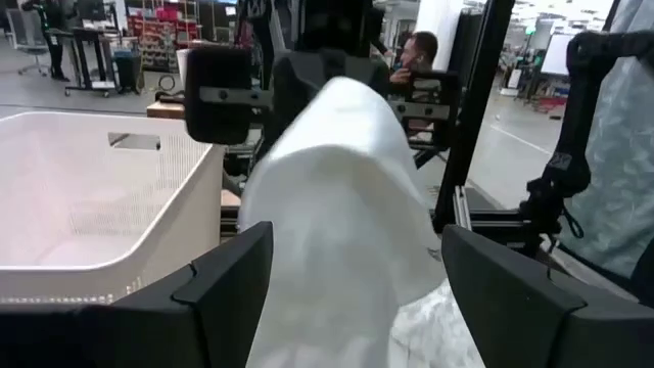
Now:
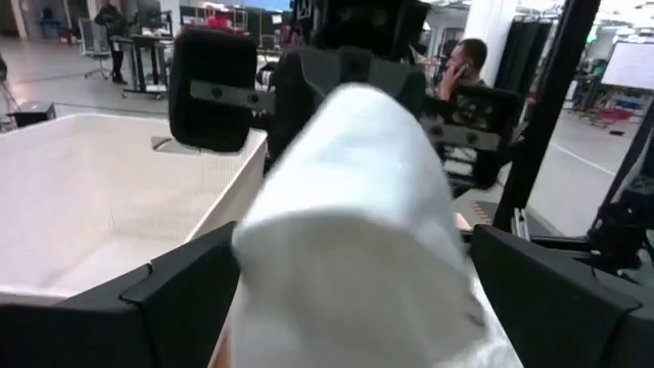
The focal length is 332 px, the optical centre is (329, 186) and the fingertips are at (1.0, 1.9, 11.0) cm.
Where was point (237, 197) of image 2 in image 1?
[195, 190]
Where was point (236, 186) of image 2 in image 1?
[193, 180]
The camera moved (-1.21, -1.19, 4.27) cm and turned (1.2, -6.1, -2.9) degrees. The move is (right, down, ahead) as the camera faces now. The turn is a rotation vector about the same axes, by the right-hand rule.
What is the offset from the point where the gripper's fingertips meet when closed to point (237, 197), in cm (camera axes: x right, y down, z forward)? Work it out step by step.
In image 1: (195, 190)
Lens distortion: small
Corrected for the turn = (195, 190) rotated by (-1.2, 6.1, 2.9) degrees = (234, 191)
Shift in y = 191 - 197 = -6 px, too small to triangulate
Depth by eye: about 35.5 cm
Right of the camera = (x - centre x) * depth / focal length = (237 - 329) * 35.5 / 332 = -9.8 cm
Down from the camera = (y - centre y) * depth / focal length = (197 - 186) * 35.5 / 332 = 1.2 cm
Offset = (right, down, depth) - fingertips = (-9.8, 1.2, 35.5) - (1.0, 1.9, 11.0) = (-10.8, -0.7, 24.5) cm
Between the fingers? no
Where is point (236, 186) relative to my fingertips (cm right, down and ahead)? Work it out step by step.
In image 1: (193, 180)
Lens distortion: small
Corrected for the turn = (193, 180) rotated by (-1.2, 6.1, 2.9) degrees = (233, 181)
Shift in y = 181 - 186 = -5 px, too small to triangulate
Depth by eye: about 34.4 cm
Right of the camera = (x - centre x) * depth / focal length = (236 - 329) * 34.4 / 332 = -9.6 cm
Down from the camera = (y - centre y) * depth / focal length = (186 - 186) * 34.4 / 332 = 0.0 cm
Offset = (right, down, depth) - fingertips = (-9.6, 0.0, 34.4) - (1.0, 1.9, 11.0) = (-10.6, -1.9, 23.4) cm
Between the fingers? no
